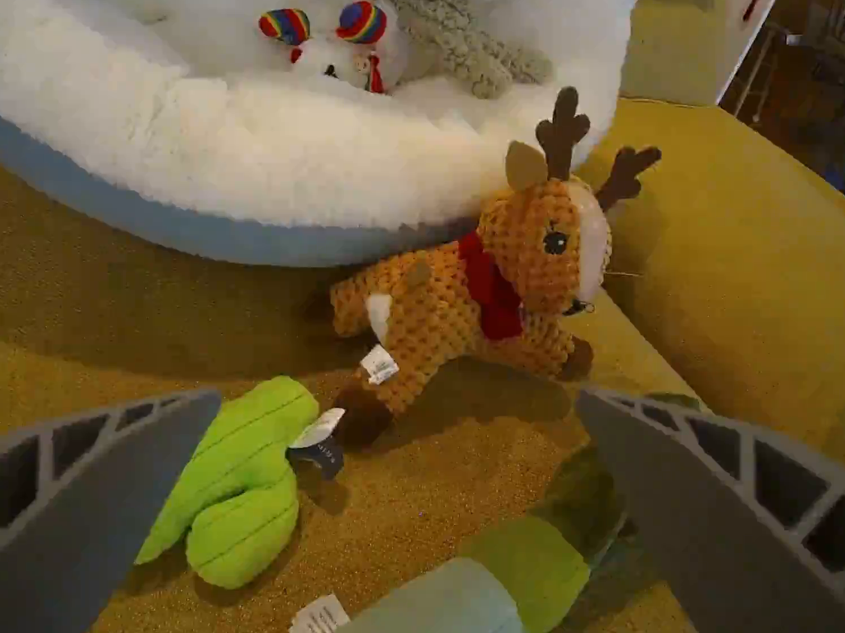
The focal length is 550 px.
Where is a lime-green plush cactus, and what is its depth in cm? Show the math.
Pixel: (234, 500)
Edges: (197, 575), (302, 386)
Span in pixels = √((302 - 197)² + (575 - 386)²) = 216 px
Real span ≈ 8.7 cm
Distance = focal length · real span / span in pixels = 550 · 8.7 / 216 = 22.2 cm
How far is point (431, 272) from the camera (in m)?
0.27
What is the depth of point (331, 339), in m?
0.31
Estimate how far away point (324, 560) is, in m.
0.22
